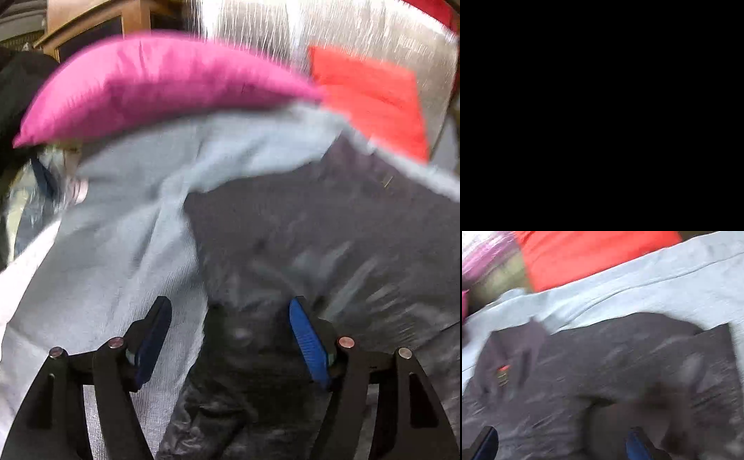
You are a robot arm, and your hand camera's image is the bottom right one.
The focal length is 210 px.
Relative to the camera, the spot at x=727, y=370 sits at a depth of 5 inches.
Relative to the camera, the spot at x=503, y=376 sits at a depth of 11 inches.
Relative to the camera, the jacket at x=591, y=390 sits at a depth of 7 inches.
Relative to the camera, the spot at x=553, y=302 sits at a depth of 14 inches.
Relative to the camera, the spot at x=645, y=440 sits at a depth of 4 inches.
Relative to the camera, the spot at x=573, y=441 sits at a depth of 6 inches.
